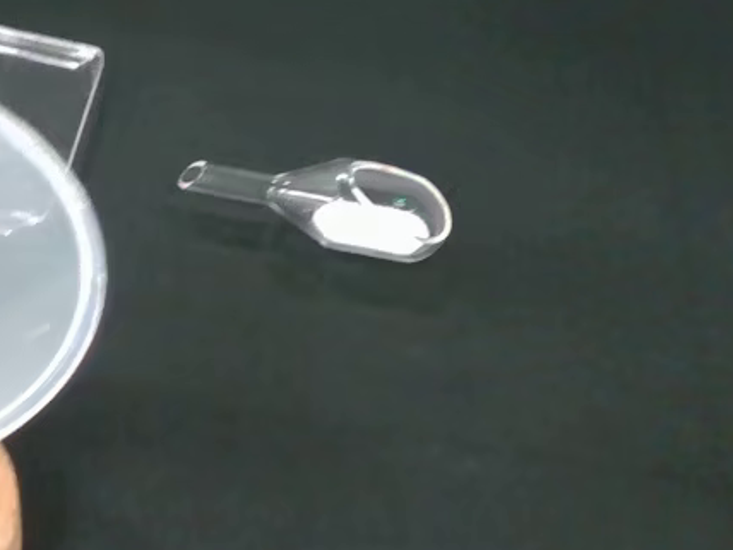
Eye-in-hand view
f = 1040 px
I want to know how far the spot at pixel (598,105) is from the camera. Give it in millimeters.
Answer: Close to 498 millimeters.
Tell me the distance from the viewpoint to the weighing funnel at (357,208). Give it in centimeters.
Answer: 41.4 centimeters or so.
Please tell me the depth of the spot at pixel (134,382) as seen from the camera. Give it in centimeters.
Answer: That's 35.9 centimeters.
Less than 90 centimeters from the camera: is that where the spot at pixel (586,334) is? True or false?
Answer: True.
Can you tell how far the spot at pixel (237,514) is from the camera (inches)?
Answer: The depth is 13.4 inches.
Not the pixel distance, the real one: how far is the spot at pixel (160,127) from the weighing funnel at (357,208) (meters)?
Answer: approx 0.089 meters
